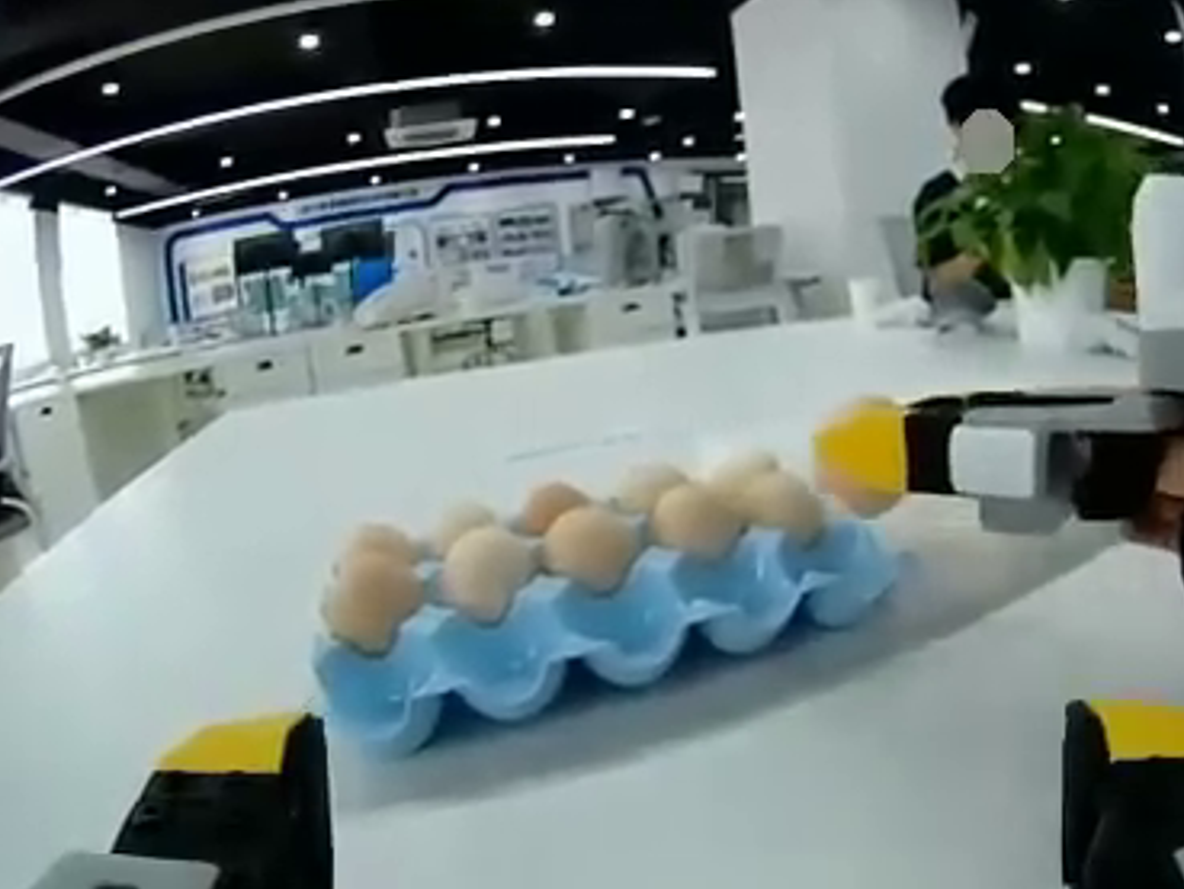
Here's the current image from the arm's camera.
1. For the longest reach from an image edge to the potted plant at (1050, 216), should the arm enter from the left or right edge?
left
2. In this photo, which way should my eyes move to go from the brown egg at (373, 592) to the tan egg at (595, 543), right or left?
right
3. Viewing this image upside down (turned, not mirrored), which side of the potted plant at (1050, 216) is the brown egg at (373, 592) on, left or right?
right
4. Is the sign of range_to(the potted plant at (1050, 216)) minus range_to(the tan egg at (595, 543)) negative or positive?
positive
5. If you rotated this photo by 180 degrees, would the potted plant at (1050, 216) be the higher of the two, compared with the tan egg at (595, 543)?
no
